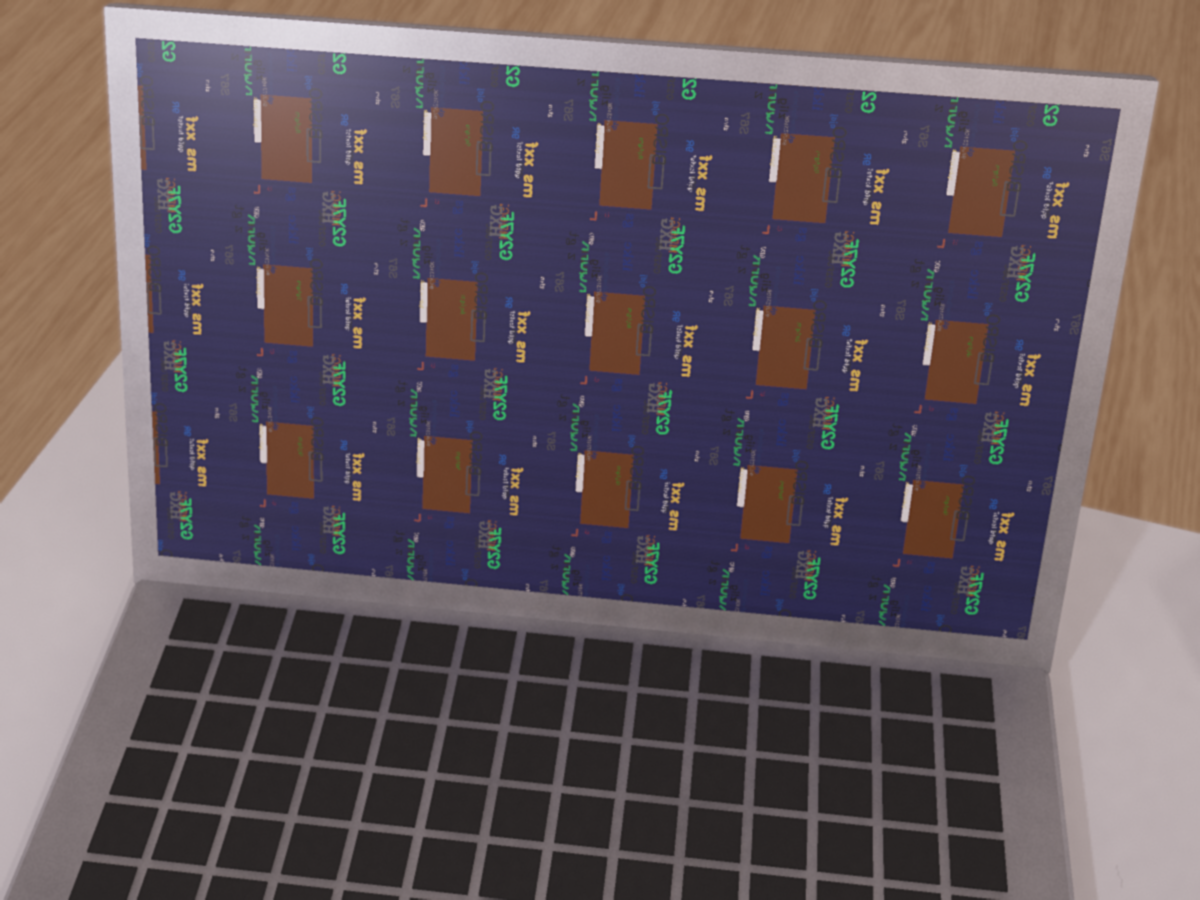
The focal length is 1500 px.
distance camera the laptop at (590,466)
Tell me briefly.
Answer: Somewhere near 471 mm.
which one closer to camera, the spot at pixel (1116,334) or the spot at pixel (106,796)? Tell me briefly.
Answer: The spot at pixel (106,796) is nearer the lens.
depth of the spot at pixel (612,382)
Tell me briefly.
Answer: It's roughly 461 mm from the lens.
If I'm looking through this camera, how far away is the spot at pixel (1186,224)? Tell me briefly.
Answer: Around 2174 mm.
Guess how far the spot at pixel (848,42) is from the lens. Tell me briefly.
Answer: 2498 mm.
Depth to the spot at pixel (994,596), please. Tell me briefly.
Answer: It's roughly 472 mm from the lens.
